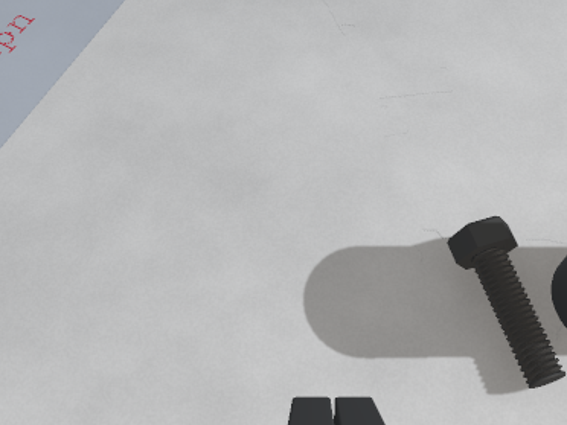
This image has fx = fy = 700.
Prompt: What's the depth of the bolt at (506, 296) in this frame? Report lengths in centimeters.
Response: Estimated at 18.0 cm.

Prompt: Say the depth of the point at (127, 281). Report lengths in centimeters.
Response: The depth is 19.8 cm.

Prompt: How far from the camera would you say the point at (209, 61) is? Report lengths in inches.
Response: About 9.1 in from the camera.

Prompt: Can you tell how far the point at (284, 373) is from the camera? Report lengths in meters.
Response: Its depth is about 0.185 m.

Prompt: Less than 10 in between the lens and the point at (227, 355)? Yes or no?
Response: Yes

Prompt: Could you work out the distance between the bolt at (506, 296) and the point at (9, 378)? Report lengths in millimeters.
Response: Around 131 mm, point to point.

